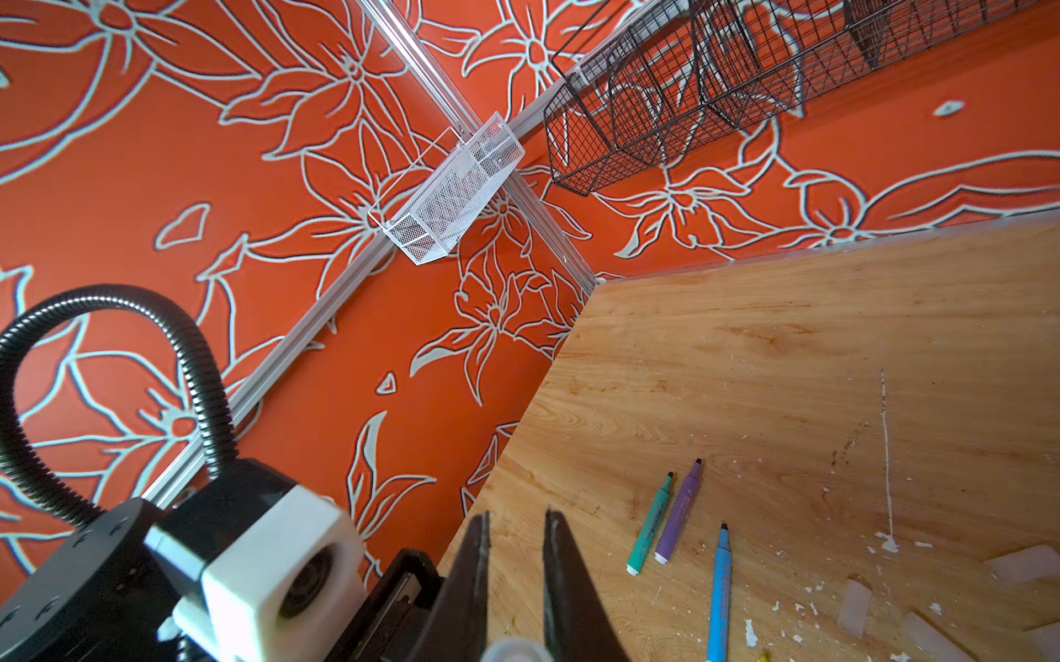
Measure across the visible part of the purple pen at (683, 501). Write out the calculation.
Physical size: about 12.3 cm
Edge pixels: (659, 561), (701, 460)
Size in pixels = sqrt((701 - 659)^2 + (561 - 460)^2) = 109 px
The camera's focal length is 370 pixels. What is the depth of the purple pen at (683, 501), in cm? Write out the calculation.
Depth = focal length * physical size / size in pixels = 370 * 12.3 / 109 = 41.8 cm
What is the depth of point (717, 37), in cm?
45.0
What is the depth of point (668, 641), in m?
0.378
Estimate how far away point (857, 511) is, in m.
0.346
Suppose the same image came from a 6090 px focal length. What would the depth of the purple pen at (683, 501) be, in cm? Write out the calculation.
Depth = focal length * physical size / size in pixels = 6090 * 12.3 / 109 = 687.2 cm
